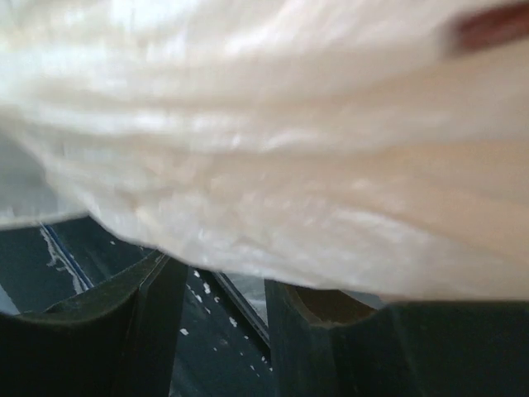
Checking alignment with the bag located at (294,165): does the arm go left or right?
Easy: right.
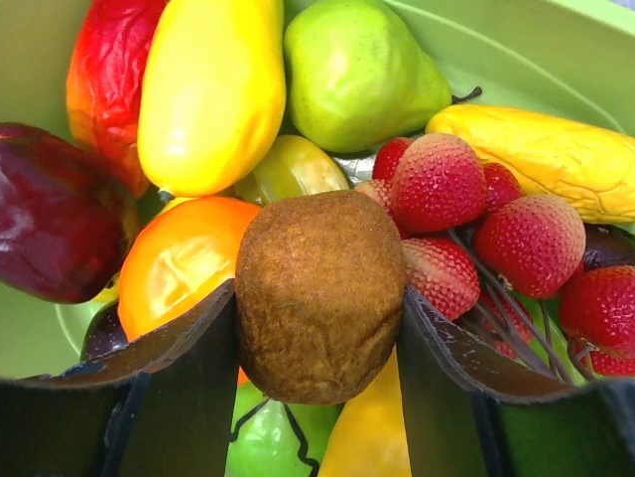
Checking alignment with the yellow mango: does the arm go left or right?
Easy: left.
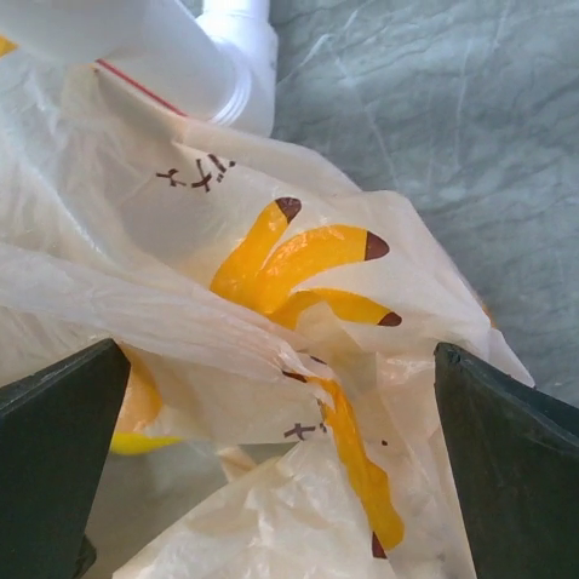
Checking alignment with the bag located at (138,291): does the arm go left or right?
Easy: left.
